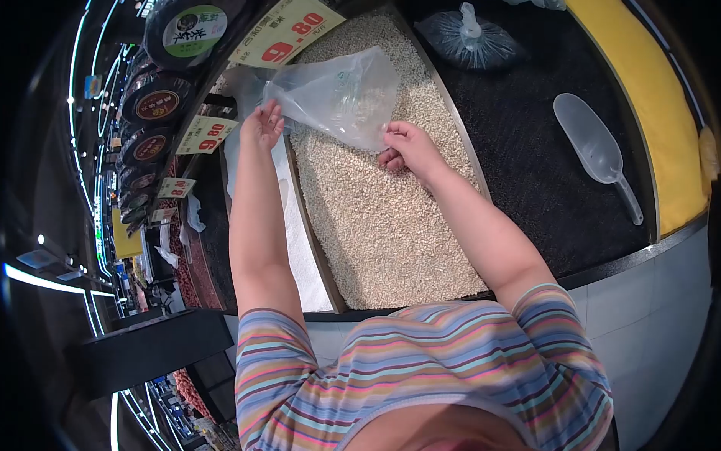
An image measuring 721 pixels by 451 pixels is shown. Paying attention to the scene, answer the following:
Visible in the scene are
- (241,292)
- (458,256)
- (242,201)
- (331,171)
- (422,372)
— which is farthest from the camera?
(331,171)

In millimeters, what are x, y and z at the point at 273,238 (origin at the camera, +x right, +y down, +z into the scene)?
(-131, 18, 338)

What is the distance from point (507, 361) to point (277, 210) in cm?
37.0

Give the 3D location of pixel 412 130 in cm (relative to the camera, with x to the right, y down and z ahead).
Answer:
(8.2, -15.3, 35.0)

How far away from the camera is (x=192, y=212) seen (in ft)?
2.81

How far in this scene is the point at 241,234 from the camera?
1.050 ft

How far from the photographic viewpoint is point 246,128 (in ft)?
1.19

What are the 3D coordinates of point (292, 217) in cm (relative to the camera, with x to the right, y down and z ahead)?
(-18.7, -2.3, 62.8)

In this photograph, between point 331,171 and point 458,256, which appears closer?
point 458,256

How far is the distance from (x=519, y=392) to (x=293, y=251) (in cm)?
61.8

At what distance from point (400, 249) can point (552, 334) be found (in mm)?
341

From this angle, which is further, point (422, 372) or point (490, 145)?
point (490, 145)

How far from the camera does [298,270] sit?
65.7cm

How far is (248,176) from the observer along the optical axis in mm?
345

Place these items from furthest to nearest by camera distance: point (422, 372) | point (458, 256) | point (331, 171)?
point (331, 171), point (458, 256), point (422, 372)

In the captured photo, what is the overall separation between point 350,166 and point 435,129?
6.77 inches

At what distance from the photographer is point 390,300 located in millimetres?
515

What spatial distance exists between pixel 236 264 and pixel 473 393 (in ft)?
1.09

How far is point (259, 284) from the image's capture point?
0.29m

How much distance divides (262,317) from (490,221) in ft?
1.08

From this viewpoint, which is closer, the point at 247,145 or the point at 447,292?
the point at 247,145

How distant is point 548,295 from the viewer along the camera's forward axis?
207 millimetres

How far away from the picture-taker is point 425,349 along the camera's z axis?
22.7 cm
